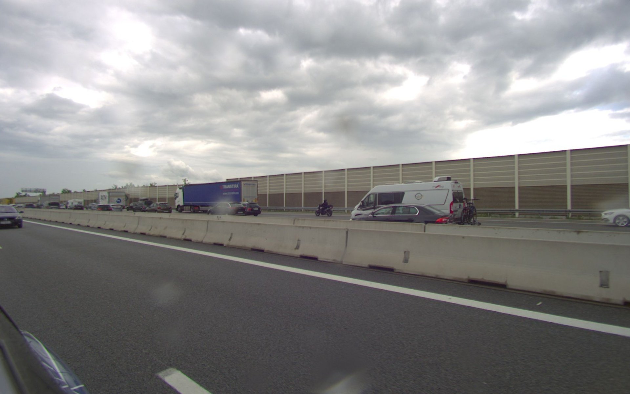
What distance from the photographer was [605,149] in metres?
27.1

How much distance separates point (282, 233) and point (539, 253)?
5.84 m

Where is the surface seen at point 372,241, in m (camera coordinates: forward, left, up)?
(7.15, -1.37, -0.97)

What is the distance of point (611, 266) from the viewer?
4.60 m

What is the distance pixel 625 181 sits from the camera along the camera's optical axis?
1029 inches

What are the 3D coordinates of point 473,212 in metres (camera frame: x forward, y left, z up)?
(16.00, -8.01, -0.79)

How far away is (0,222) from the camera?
2132cm

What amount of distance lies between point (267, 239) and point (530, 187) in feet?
100

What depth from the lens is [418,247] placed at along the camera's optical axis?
647 centimetres

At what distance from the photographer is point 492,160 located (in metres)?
33.1

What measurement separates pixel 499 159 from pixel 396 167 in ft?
36.6

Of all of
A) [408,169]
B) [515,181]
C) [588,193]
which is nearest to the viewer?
[588,193]

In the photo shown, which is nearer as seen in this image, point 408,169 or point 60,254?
point 60,254

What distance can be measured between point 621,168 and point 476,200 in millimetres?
20112

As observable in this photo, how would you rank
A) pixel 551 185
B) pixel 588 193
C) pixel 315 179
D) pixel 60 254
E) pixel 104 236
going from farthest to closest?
pixel 315 179 → pixel 551 185 → pixel 588 193 → pixel 104 236 → pixel 60 254

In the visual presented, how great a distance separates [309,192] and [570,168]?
101ft

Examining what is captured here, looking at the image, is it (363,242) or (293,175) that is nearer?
(363,242)

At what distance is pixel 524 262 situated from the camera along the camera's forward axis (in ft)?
17.3

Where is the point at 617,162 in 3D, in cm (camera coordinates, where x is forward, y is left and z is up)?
(2654, -2492, 261)

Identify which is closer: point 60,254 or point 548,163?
point 60,254

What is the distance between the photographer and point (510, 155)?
31826 mm

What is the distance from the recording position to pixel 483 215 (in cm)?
1572

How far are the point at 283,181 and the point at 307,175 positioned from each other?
529cm
